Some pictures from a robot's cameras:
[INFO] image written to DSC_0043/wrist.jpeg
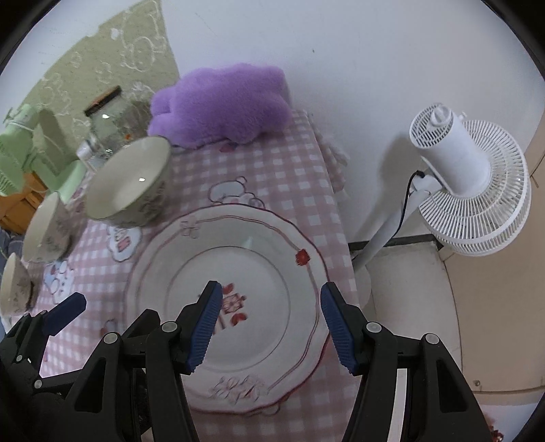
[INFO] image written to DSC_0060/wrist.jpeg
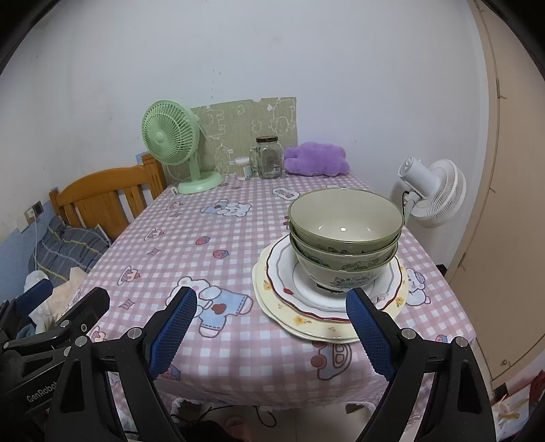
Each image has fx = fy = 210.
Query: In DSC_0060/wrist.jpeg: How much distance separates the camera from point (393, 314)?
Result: 191 mm
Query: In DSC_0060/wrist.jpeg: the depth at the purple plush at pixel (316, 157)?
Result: 661 mm
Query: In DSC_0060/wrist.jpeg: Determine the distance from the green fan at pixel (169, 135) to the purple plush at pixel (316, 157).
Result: 469 mm
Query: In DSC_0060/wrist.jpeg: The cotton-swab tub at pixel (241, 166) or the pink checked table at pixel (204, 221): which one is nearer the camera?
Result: The pink checked table
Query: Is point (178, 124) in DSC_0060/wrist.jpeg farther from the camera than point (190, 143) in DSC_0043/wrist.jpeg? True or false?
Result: True
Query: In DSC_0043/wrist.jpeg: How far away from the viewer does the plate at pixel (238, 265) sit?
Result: 189 mm
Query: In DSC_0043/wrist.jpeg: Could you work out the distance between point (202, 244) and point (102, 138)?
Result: 274 mm
